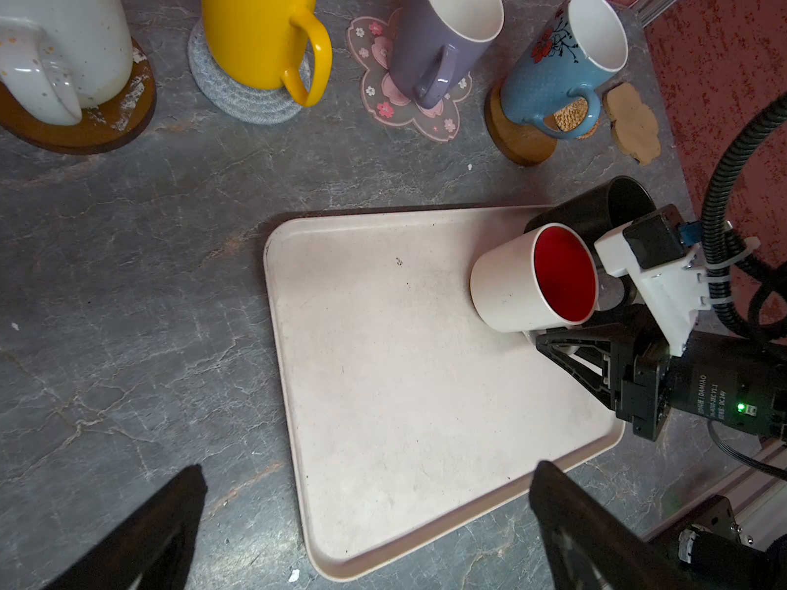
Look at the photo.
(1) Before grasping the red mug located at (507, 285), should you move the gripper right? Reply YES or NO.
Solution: YES
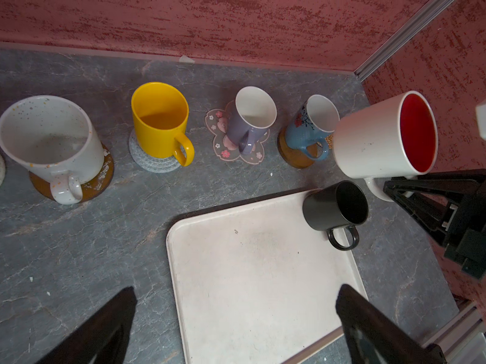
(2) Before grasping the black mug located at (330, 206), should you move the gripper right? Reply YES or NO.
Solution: YES
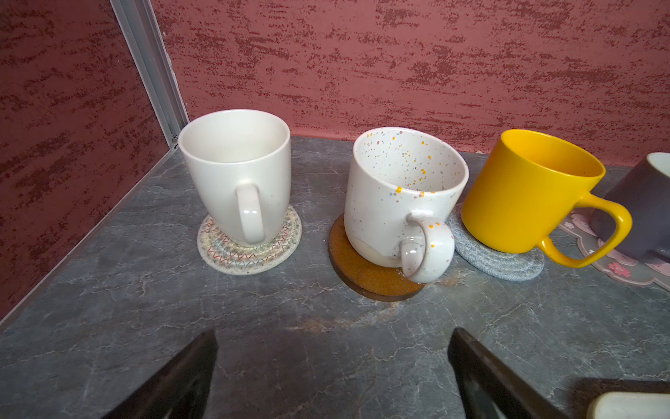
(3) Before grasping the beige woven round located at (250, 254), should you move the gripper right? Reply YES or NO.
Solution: NO
